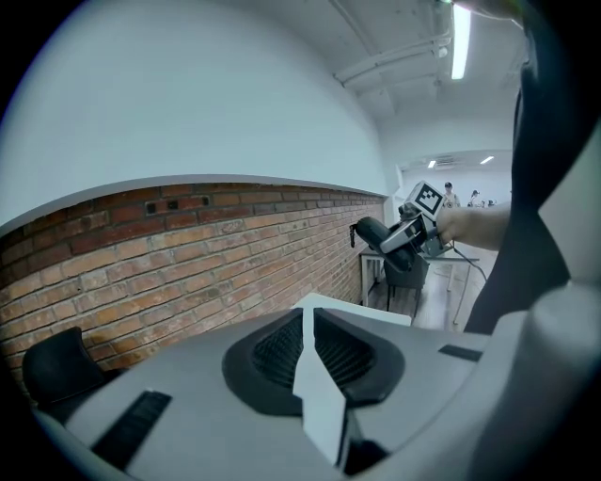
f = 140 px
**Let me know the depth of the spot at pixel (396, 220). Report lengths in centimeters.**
roughly 267.3 centimeters

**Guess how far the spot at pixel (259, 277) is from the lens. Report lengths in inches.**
roughly 25.7 inches

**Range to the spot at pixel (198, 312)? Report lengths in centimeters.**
roughly 44.7 centimeters

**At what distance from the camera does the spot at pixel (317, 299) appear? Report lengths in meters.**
roughly 0.838 meters

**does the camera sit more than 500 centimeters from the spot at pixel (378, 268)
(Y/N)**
N

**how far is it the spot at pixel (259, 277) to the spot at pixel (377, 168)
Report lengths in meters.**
roughly 2.253 meters

